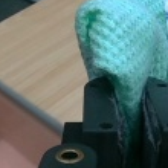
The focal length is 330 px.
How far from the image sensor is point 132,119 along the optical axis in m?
0.102

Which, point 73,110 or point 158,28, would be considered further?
point 73,110

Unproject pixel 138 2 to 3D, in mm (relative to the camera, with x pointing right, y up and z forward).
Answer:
(19, 29, 120)

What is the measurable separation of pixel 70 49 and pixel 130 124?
1.133 ft

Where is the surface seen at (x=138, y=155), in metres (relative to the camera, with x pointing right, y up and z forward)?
(0.017, -0.022, 0.101)

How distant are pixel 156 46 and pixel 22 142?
212mm

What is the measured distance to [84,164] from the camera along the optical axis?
0.234 feet

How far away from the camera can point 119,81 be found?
9.9 cm

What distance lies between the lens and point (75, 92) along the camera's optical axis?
383 mm

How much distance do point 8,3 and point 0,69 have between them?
1484 millimetres

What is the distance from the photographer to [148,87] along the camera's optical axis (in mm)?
102

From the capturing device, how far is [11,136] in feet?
1.025

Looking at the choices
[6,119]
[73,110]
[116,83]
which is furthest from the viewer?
[73,110]

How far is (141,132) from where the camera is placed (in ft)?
0.326

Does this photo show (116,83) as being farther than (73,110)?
No

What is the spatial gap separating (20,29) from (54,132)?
0.931ft

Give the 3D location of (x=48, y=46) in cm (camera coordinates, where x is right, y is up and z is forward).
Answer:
(-4.7, 4.9, 45.0)

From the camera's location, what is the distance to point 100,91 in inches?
4.00

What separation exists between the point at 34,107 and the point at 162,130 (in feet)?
0.583

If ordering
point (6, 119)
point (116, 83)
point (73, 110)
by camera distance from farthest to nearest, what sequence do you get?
point (73, 110) > point (6, 119) > point (116, 83)

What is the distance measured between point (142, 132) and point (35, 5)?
1.520ft

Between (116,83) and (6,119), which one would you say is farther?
(6,119)

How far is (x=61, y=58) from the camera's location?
16.91 inches
